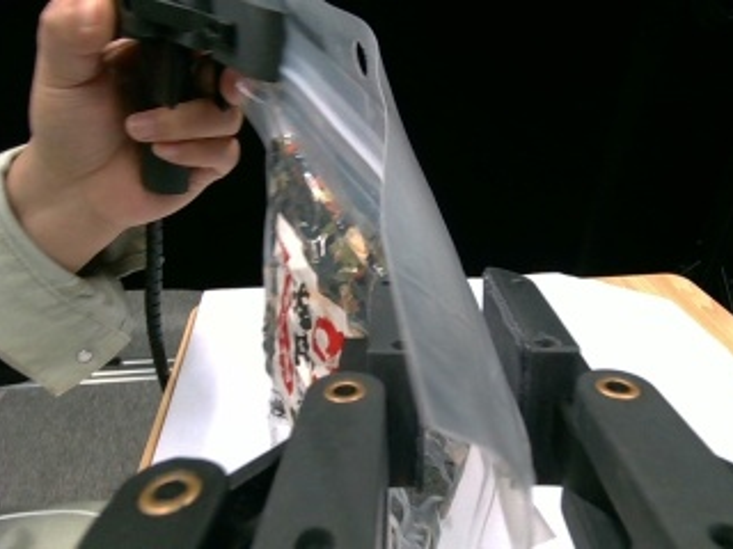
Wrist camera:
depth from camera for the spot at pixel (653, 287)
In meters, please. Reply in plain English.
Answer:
The spot at pixel (653, 287) appears at a camera distance of 0.567 meters.
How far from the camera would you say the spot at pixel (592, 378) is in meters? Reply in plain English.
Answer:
The range from the camera to the spot at pixel (592, 378) is 0.076 meters.
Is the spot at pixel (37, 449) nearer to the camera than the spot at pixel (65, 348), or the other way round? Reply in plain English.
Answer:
The spot at pixel (65, 348) and the spot at pixel (37, 449) differ in depth, and the closer of them is the spot at pixel (65, 348).
